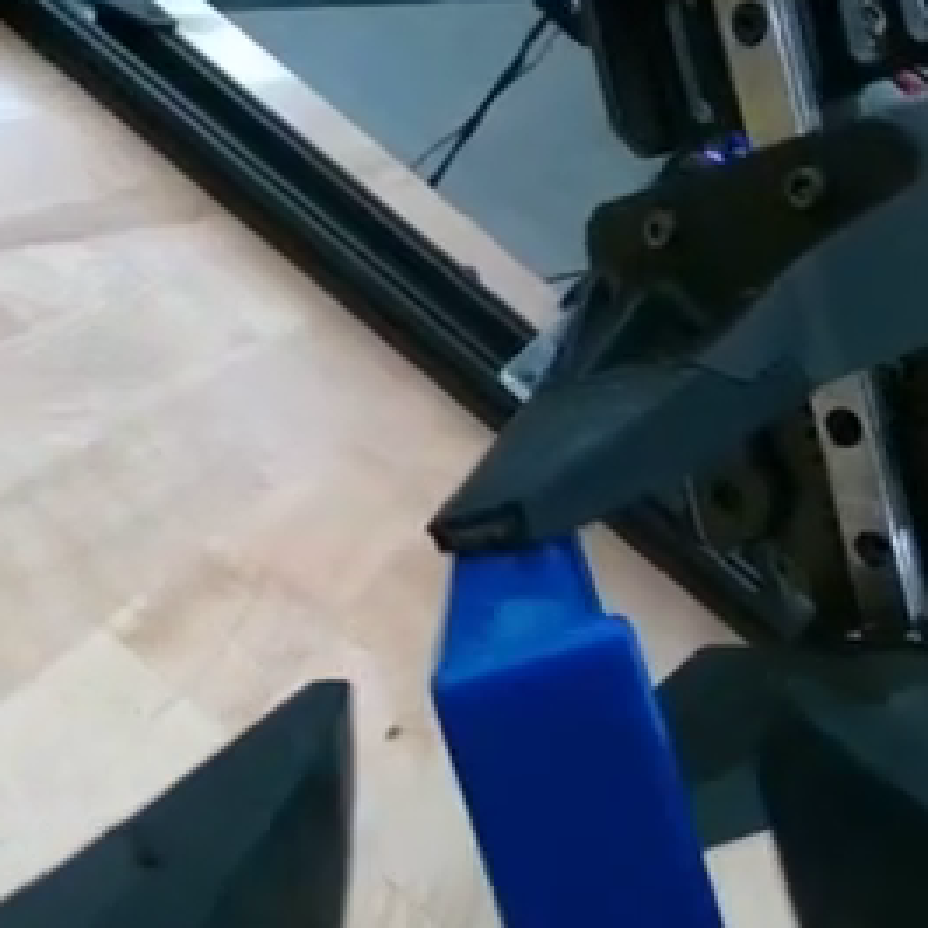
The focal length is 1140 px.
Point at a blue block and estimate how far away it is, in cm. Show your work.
Position in the image: (551, 719)
Edge pixels: (474, 833), (674, 770)
Apparent span = sqrt((674 - 474)^2 + (833 - 770)^2) = 210 px
Actual span: about 1.6 cm
Distance = focal length * actual span / apparent span = 1140 * 1.6 / 210 = 8.7 cm
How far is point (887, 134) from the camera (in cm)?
14.1
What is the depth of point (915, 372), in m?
0.17
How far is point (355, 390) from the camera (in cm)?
45.1
